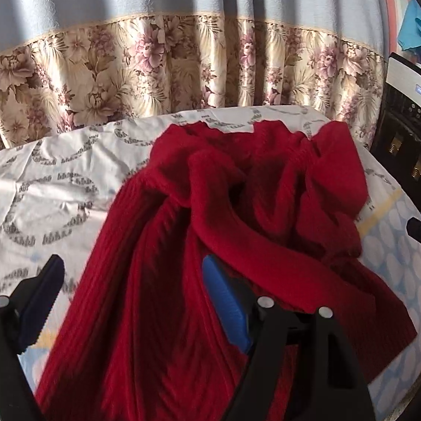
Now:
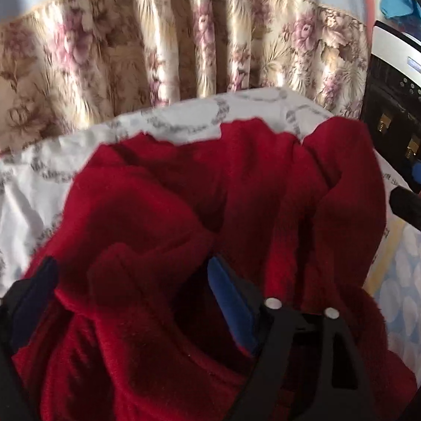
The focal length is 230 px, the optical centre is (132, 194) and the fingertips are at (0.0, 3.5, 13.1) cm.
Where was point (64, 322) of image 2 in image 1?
[156, 206]
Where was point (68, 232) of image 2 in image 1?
[157, 163]
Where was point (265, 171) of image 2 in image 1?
[279, 149]
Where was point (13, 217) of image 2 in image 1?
[102, 163]
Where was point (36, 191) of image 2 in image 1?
[120, 149]
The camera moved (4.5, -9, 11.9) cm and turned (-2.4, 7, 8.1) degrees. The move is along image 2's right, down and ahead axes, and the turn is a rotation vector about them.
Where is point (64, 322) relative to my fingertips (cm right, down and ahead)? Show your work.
In image 1: (156, 206)
Lens distortion: too large to triangulate
Depth by eye ≈ 14.3 cm
Right of the camera ≈ -4.9 cm
Down from the camera ≈ 9.3 cm
From the fingertips = (right, down, depth) − fingertips = (-4.9, 9.3, 14.3) − (0.0, 3.5, 13.1) = (-4.9, 5.8, 1.2) cm
Is that point where the fingertips would close? no
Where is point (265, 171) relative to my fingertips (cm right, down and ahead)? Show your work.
In image 1: (279, 149)
Lens distortion: too large to triangulate
Depth by eye ≈ 20.9 cm
Right of the camera ≈ 13.8 cm
Down from the camera ≈ -2.4 cm
From the fingertips = (right, down, depth) − fingertips = (13.8, -2.4, 20.9) − (0.0, 3.5, 13.1) = (13.8, -5.9, 7.8) cm
Is that point where the fingertips would close? no
